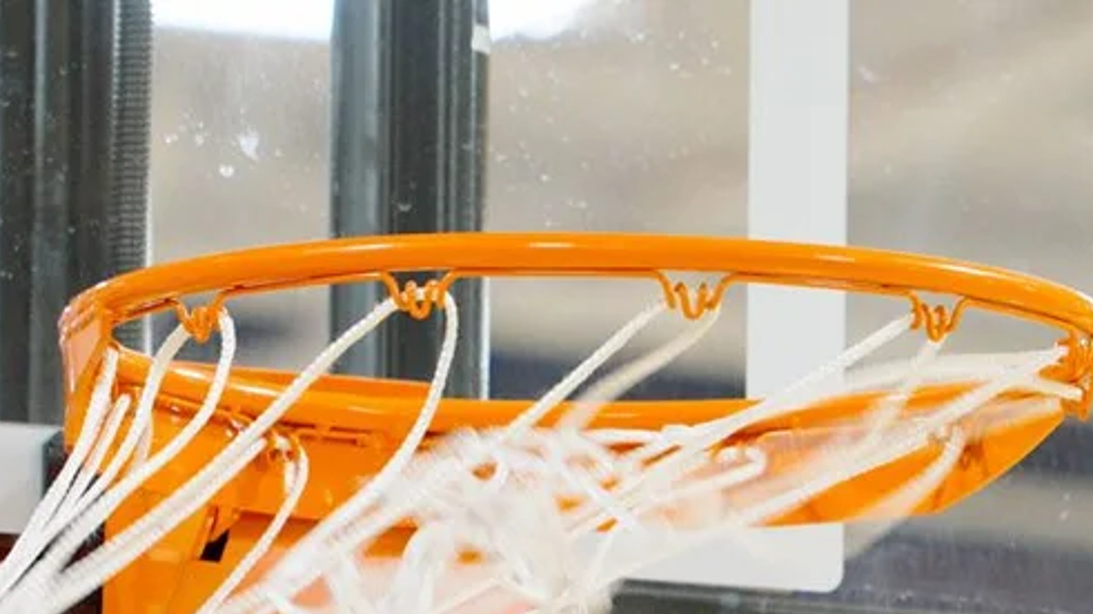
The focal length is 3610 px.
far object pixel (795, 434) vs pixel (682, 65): Pixel (682, 65)
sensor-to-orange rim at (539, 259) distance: 1.75m
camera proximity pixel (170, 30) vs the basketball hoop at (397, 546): The basketball hoop at (397, 546)
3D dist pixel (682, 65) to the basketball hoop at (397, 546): 0.56m
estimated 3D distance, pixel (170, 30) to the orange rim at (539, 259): 0.47m
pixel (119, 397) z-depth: 1.86m
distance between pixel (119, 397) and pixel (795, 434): 0.35m
